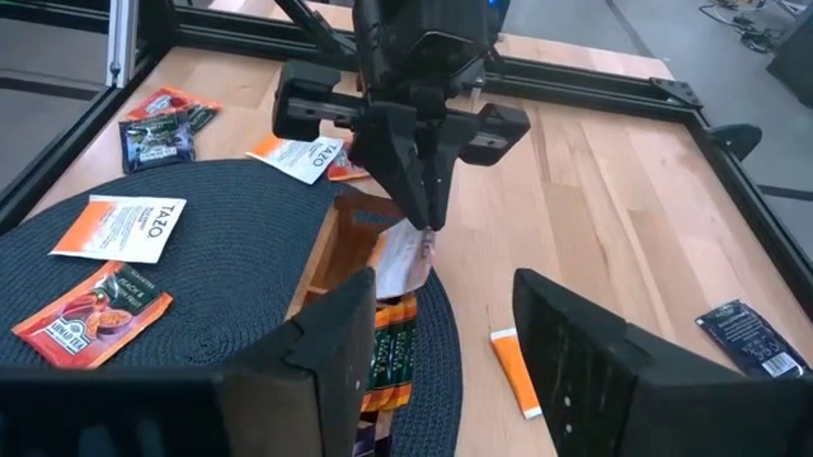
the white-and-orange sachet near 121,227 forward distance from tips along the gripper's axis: 22.0 centimetres
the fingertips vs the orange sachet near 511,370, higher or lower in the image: higher
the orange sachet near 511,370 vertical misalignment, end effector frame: down: 15.9 centimetres
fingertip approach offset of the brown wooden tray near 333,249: 21.3 centimetres
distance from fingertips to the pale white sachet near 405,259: 14.8 centimetres
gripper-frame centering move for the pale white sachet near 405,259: left: 1.2 centimetres; down: 5.4 centimetres
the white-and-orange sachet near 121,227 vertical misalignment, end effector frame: down: 6.5 centimetres
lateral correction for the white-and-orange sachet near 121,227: left: 24.8 centimetres
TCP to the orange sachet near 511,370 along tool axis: 16.0 centimetres
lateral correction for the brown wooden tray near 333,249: left
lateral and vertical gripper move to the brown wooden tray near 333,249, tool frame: left: 7.1 centimetres; down: 8.1 centimetres
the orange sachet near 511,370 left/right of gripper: right
